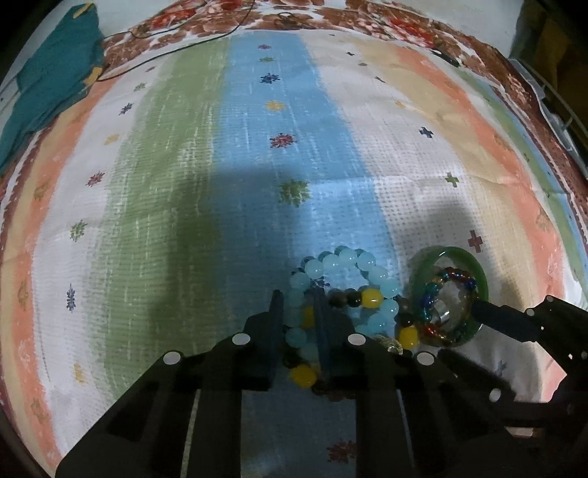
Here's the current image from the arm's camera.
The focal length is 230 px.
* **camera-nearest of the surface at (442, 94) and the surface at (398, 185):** The surface at (398, 185)
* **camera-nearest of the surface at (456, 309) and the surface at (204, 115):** The surface at (456, 309)
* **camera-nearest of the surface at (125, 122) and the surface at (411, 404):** The surface at (411, 404)
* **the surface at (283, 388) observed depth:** 10.7 cm
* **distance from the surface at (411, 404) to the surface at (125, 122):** 32.8 cm
